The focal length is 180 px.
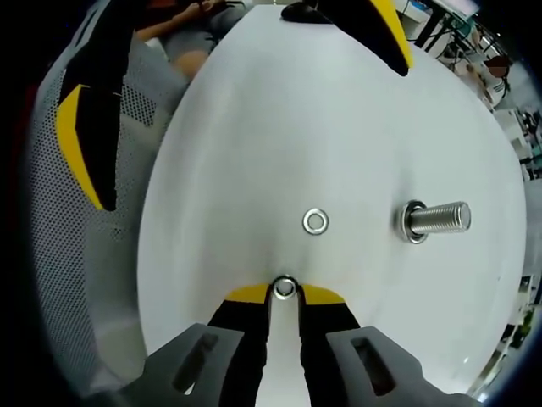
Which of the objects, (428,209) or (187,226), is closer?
(428,209)

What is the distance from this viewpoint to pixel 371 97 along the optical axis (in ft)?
0.477

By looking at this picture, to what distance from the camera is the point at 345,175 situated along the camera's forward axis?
134 millimetres

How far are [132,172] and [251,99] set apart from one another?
138 mm

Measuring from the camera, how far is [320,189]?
5.23 inches

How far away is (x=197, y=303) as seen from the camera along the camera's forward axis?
0.400ft

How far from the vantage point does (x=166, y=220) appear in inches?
5.14

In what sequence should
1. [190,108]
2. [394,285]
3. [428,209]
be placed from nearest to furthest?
[428,209] → [394,285] → [190,108]

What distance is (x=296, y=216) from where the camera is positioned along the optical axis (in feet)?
0.427

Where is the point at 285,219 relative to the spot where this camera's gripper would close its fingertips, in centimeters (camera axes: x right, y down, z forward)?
(0.2, -5.3, 0.5)

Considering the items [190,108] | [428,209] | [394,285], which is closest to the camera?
[428,209]

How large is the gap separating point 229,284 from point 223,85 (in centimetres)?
18.6

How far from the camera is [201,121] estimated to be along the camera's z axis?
0.465 ft

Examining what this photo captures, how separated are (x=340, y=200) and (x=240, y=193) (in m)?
0.077

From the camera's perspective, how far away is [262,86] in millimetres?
146

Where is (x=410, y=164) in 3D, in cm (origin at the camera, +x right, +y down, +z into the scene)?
(12.9, -4.1, 13.6)

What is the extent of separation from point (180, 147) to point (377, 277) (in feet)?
0.667

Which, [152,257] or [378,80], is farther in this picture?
[378,80]

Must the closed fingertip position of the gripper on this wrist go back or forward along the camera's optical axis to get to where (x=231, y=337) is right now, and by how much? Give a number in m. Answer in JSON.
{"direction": "back", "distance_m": 0.072}

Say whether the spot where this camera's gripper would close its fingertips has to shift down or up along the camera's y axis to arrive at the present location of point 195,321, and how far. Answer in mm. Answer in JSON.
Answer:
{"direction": "down", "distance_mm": 36}

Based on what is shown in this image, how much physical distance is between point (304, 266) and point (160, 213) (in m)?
0.126

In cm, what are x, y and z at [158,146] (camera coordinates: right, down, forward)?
(-11.7, -6.0, 14.2)

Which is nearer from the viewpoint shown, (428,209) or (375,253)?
(428,209)

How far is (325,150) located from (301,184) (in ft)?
0.118

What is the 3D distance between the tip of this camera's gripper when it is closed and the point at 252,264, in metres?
0.029

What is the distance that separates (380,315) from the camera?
4.67 inches

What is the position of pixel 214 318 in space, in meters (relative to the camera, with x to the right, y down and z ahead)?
(-0.028, 0.050, 0.067)
